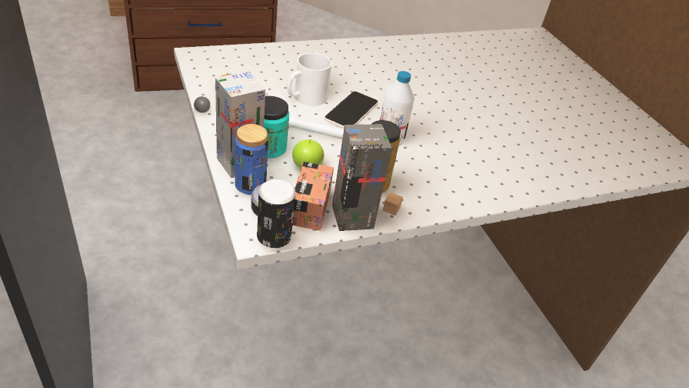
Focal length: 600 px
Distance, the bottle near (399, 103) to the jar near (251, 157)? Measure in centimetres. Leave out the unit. 38
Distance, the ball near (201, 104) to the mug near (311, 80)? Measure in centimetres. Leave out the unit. 27
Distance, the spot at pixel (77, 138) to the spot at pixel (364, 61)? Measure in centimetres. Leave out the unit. 159
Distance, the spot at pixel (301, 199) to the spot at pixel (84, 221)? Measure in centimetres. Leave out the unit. 150
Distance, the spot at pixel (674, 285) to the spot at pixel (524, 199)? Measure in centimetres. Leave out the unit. 153
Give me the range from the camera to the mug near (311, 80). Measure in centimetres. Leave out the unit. 146
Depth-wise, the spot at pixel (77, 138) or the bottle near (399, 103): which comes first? bottle near (399, 103)
